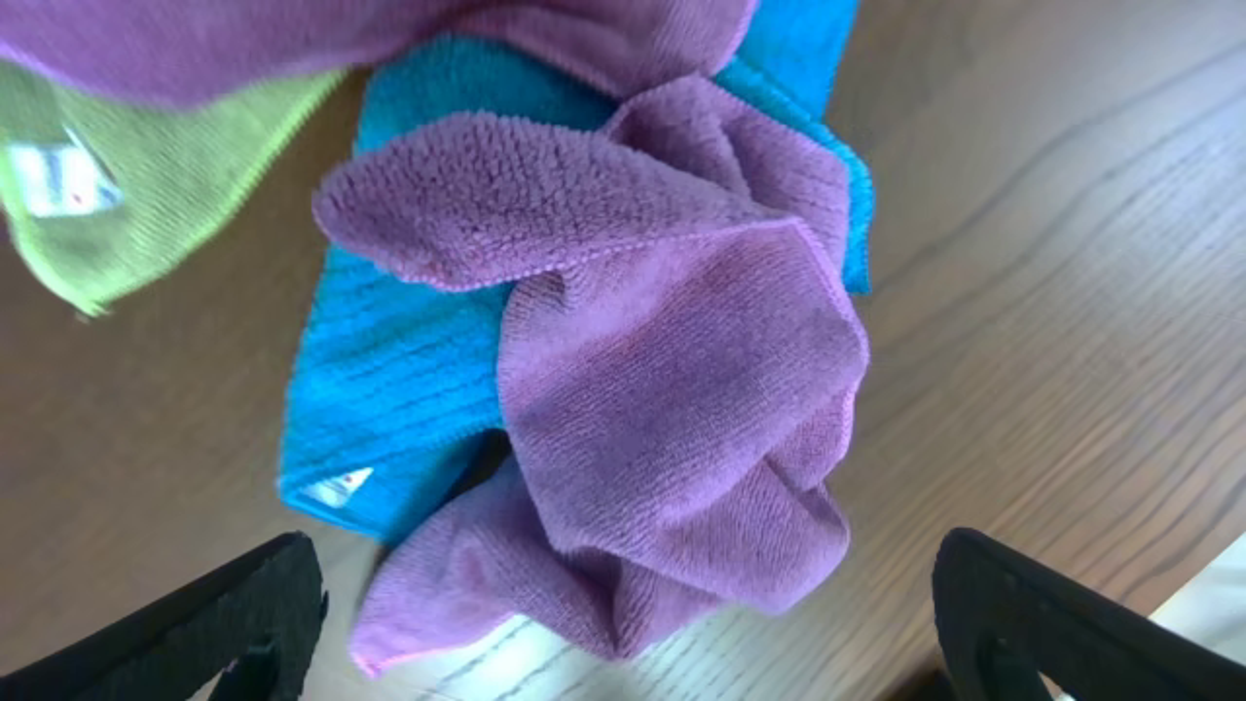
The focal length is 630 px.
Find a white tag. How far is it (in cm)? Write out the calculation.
Location: (67, 185)
Endpoints: (60, 144), (72, 215)
Size in the image = √((72 - 60)² + (215 - 144)²) = 72 px
True size ≈ 2.1 cm
Depth = focal length × true size / size in the image = 630 × 2.1 / 72 = 18.4 cm
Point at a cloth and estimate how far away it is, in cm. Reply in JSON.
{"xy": [659, 224], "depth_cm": 15.1}
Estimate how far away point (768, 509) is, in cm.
21.0
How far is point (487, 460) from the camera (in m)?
0.240
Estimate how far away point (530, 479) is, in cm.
20.0
